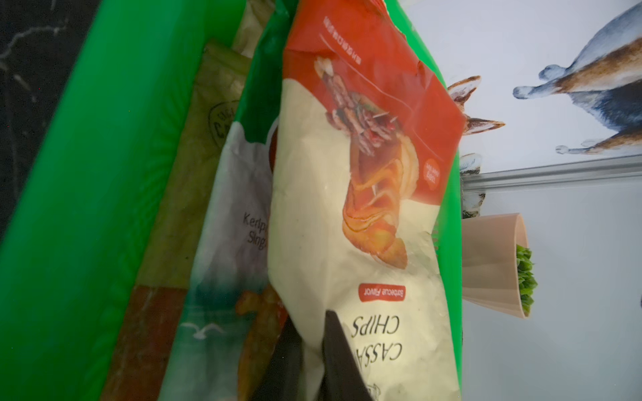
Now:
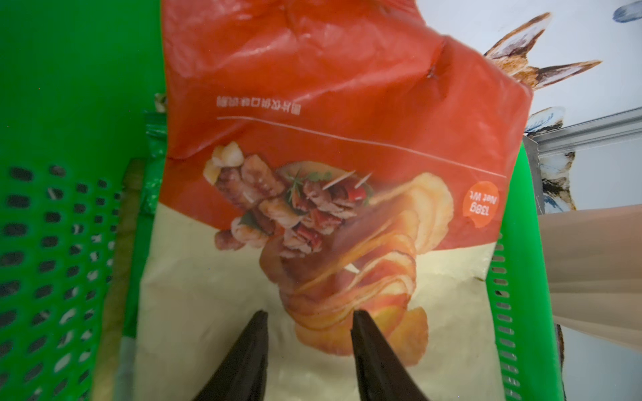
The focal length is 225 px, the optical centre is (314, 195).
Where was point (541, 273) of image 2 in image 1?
[457, 216]
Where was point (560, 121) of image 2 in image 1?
[478, 167]
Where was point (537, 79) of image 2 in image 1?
[468, 126]
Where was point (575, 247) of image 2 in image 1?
[478, 234]
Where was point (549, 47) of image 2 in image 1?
[477, 102]
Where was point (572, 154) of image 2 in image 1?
[483, 195]
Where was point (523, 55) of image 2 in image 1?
[462, 103]
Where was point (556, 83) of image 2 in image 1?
[478, 133]
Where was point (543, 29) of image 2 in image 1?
[475, 87]
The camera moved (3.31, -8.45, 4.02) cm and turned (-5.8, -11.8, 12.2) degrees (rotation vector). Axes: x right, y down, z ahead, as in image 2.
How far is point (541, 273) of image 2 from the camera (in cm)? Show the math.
In image 1: (457, 216)
Lens distortion: small
Without the rotation = (457, 216) rotated by (5.8, 11.8, -12.2) degrees = (532, 153)
Shift in y = 153 - 273 = -120 px
Pixels from centre = 153 - 195 = -42 px
Depth = (focal length * move down - pixels from centre * move ahead) / shift = (225 * (-8.45) - (-42) * 4.02) / (-120) = (-1901.25 - (-168.84)) / (-120) = -1732.41 / (-120) = 14.4 cm
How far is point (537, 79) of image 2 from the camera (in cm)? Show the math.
In image 1: (468, 126)
Lens distortion: small, but non-square pixels can throw off triangulation
Estimated depth ~ 31.2 cm
